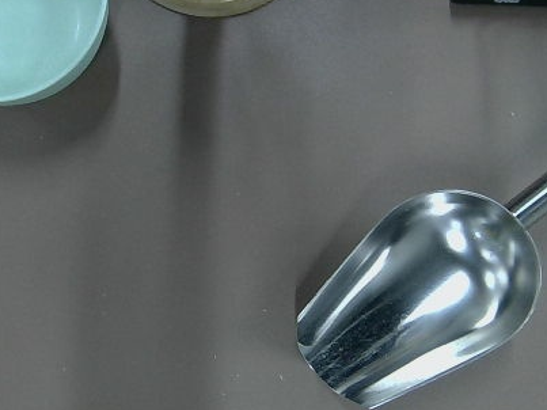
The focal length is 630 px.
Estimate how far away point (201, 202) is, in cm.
41.5
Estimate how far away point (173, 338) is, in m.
0.408
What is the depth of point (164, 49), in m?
0.428
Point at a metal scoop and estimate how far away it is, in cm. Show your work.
Location: (439, 287)
Endpoints: (452, 190), (520, 326)
Size in the image = sqrt((520 - 452)**2 + (326 - 190)**2) = 152 px
Real size ~ 8.6 cm
Distance = focal length * real size / size in the image = 630 * 8.6 / 152 = 35.6 cm
